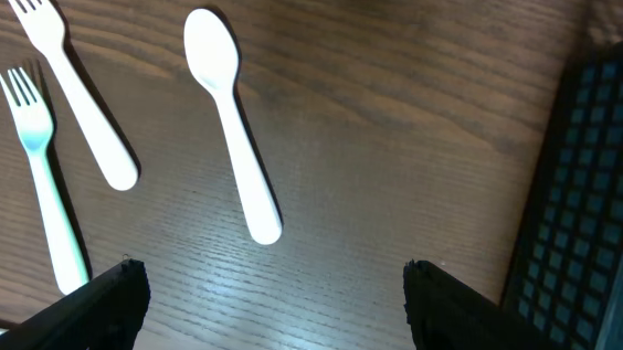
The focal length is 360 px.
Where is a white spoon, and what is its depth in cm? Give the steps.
Location: (211, 51)
Edges: (197, 9), (274, 240)
Size in the image = √((274 - 197)² + (240 - 9)²) = 243 px
Actual size ≈ 16.2 cm
Depth = focal length · actual size / size in the image = 360 · 16.2 / 243 = 24.0 cm
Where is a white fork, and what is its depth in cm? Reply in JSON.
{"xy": [34, 10], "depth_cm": 24.2}
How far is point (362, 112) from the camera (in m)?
0.242
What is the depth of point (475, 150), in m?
0.241
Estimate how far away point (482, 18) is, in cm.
23.6
